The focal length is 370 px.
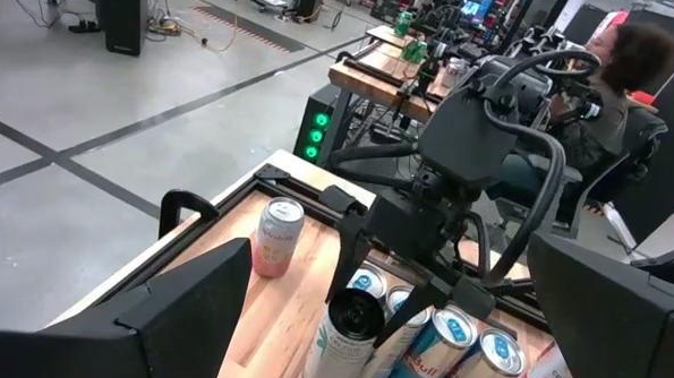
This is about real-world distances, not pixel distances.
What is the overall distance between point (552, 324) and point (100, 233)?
6.083 feet

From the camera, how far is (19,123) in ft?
6.615

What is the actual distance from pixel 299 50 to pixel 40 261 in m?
3.827

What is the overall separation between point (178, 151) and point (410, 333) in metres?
2.162

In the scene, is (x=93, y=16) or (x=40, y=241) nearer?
(x=40, y=241)

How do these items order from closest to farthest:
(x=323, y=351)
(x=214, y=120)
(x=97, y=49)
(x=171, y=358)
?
(x=171, y=358)
(x=323, y=351)
(x=214, y=120)
(x=97, y=49)

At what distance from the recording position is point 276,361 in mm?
486

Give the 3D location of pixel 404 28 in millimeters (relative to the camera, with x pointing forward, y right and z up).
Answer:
(2173, 406, 956)

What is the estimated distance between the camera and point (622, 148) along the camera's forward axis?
1636 millimetres

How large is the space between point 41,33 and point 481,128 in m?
3.776

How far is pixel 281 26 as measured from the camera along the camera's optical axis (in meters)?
5.083

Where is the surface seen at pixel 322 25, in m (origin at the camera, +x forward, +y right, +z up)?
(5.615, -0.223, 2.504)

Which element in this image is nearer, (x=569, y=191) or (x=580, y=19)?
(x=569, y=191)

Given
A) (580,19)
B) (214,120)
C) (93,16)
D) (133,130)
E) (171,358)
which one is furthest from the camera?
(580,19)

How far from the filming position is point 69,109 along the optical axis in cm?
225.5

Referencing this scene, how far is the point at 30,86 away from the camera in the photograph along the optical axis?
7.640ft

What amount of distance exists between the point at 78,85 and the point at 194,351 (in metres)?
3.063

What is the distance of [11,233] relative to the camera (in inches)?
58.07

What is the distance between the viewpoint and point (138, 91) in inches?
105.56

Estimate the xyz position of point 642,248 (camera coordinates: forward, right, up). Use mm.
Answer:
(3017, 2609, -507)

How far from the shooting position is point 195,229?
0.615 metres

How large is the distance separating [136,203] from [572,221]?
206.6cm

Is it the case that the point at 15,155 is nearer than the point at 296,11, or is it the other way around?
the point at 15,155
